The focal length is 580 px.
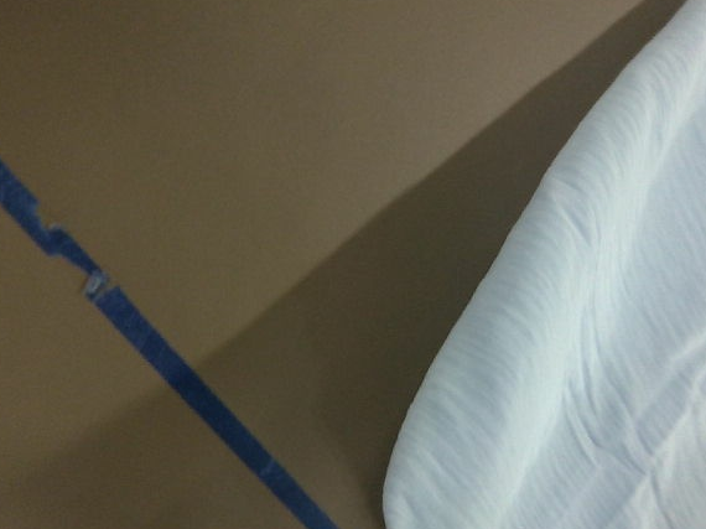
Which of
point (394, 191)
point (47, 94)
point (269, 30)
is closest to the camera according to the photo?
point (47, 94)

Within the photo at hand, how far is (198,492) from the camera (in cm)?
23.0

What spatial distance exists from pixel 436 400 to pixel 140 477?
4.72 inches

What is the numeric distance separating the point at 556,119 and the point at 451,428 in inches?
6.11

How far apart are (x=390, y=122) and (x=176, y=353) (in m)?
0.125

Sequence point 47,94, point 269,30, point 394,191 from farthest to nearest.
point 394,191
point 269,30
point 47,94

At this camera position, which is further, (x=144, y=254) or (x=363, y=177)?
(x=363, y=177)

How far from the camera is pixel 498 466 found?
189 mm

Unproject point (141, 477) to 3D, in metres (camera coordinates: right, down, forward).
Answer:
(-0.082, 0.082, 0.222)

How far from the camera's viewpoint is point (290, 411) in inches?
9.38

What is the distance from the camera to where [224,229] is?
8.68 inches

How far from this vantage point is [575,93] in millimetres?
265

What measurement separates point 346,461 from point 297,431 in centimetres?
2.7

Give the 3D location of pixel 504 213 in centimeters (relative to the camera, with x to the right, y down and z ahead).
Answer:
(6.9, -2.3, 26.0)

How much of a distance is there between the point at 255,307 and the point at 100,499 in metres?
0.092

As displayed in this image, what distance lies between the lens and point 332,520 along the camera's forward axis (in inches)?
9.87

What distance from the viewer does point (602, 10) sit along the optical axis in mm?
265

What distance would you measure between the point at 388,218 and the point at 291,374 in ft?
0.250

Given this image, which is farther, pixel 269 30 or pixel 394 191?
pixel 394 191

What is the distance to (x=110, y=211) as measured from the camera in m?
0.207

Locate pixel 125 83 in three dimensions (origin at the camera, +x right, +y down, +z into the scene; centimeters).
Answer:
(-7.9, -6.3, 20.3)

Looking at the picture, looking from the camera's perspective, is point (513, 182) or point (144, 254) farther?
point (513, 182)

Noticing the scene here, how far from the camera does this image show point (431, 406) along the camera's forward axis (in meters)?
0.189
